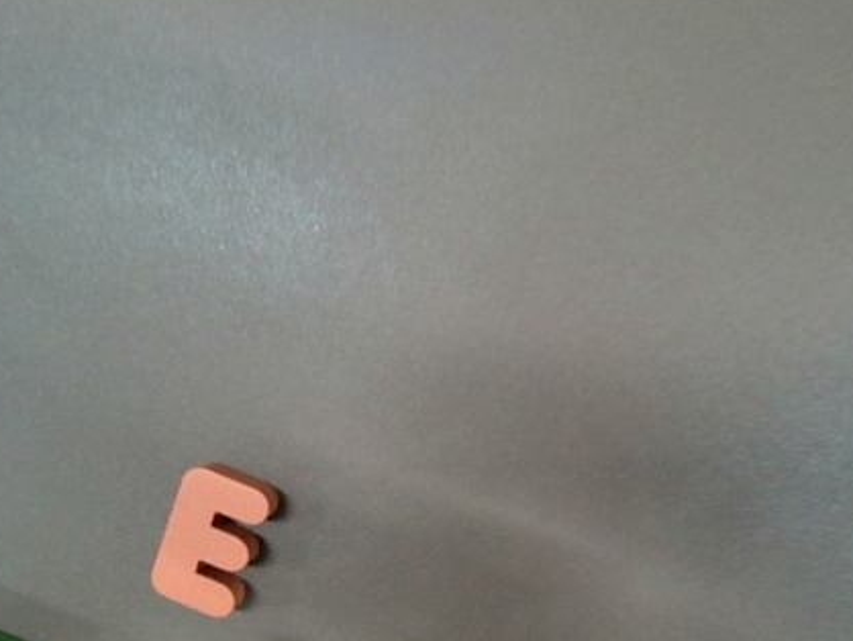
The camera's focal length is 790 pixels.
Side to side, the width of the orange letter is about 21 mm.
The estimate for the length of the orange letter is 34 mm.
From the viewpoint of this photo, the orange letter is 179 mm away.
